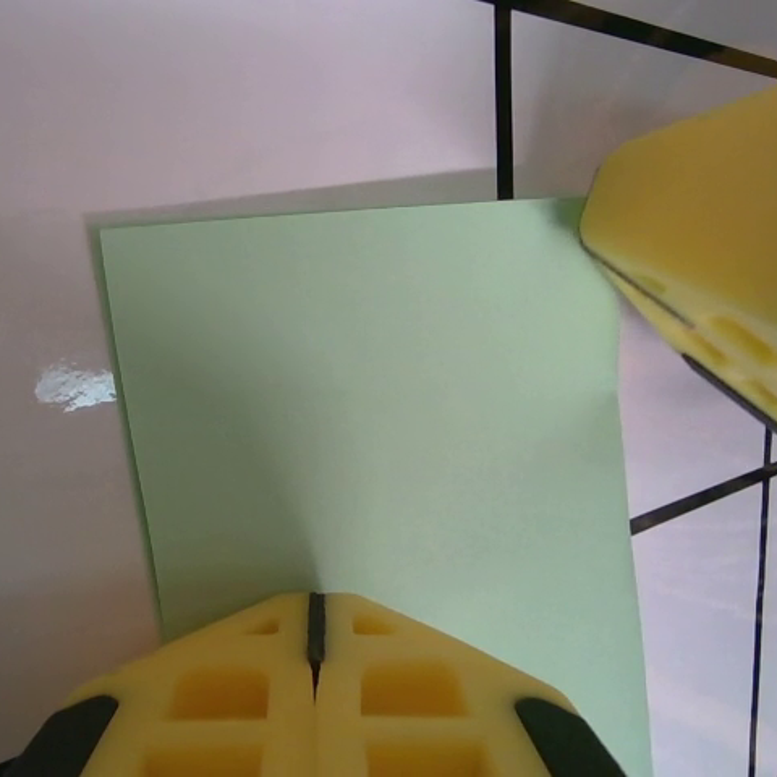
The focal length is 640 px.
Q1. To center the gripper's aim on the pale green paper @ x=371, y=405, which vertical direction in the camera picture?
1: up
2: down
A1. 1

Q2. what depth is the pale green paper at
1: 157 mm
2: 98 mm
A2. 2

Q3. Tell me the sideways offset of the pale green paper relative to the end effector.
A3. right 8 mm

